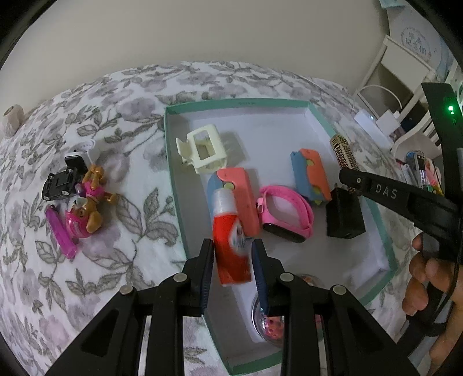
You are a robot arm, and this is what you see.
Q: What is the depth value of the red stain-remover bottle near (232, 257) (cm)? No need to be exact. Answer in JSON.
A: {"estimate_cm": 11}
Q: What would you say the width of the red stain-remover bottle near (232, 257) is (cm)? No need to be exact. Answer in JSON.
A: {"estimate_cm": 2}
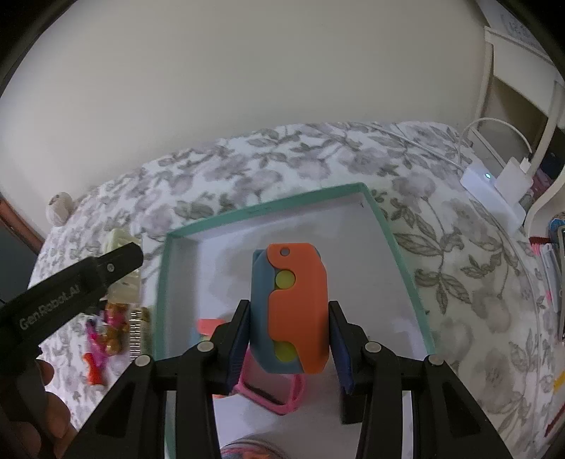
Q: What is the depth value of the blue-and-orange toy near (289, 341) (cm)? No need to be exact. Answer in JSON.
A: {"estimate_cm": 10}
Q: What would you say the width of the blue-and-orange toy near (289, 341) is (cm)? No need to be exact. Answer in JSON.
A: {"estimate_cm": 4}
